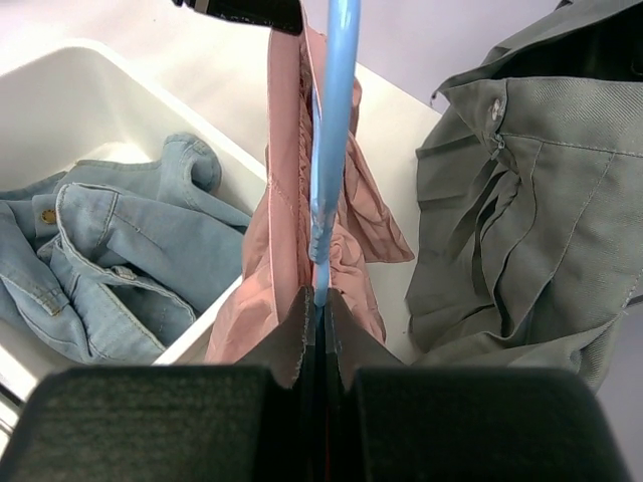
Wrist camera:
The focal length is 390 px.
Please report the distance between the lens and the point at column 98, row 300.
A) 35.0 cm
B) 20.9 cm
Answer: A
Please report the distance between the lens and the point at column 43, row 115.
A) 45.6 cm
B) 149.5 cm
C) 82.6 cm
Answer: A
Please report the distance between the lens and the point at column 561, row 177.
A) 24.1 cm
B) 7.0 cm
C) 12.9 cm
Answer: A
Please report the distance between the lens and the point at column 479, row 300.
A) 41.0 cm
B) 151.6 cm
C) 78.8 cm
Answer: A
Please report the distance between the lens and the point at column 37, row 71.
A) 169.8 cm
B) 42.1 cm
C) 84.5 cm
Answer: B
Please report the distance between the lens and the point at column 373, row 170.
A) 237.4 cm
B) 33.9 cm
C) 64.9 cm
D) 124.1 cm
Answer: C
